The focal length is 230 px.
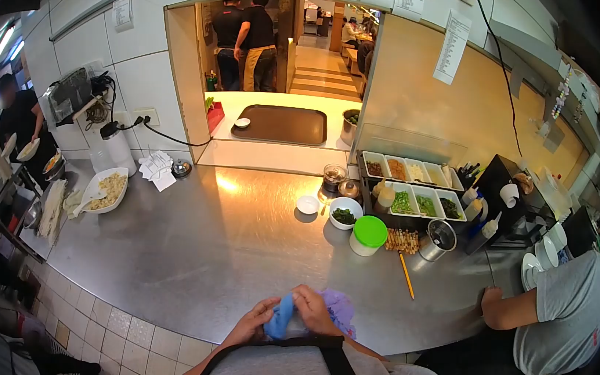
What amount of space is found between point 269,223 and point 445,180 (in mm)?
695

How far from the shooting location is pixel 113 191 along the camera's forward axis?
0.640 metres

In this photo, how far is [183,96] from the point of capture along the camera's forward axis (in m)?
0.637

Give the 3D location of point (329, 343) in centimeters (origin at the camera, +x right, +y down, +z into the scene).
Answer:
(4.9, 23.8, 28.4)

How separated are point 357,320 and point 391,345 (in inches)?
4.78

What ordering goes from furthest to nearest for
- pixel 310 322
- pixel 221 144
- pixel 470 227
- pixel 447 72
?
pixel 221 144, pixel 470 227, pixel 447 72, pixel 310 322

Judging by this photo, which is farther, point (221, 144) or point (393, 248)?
point (221, 144)

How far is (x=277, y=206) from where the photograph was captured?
719 mm

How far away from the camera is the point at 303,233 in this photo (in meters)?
0.665

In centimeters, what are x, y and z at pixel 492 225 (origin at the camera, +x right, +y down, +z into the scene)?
(65.2, 11.9, 54.5)

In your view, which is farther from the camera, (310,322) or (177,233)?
(177,233)

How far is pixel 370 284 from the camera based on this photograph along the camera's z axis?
56.2 cm

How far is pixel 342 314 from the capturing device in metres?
0.481

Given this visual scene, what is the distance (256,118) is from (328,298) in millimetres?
910

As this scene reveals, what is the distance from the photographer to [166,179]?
0.730 metres

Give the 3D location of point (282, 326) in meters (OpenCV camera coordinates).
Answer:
(-0.030, 0.261, 0.365)

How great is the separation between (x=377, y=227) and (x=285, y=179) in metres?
0.364

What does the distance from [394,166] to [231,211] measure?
614mm

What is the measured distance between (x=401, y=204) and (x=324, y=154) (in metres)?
0.381

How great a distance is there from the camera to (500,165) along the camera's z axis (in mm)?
611

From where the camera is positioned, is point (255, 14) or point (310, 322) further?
point (255, 14)

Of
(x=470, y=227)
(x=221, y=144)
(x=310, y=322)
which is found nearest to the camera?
(x=310, y=322)

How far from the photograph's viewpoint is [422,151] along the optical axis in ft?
2.673
